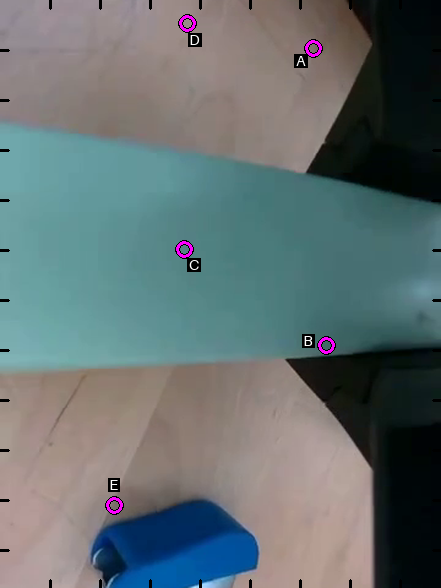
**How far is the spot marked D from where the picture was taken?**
10.4 cm

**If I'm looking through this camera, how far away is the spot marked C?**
4.9 cm

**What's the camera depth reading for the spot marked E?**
9.3 cm

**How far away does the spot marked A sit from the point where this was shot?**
13.0 cm

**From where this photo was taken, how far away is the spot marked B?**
6.0 cm

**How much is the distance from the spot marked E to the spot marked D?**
12.1 cm

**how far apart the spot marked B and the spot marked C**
2.7 cm

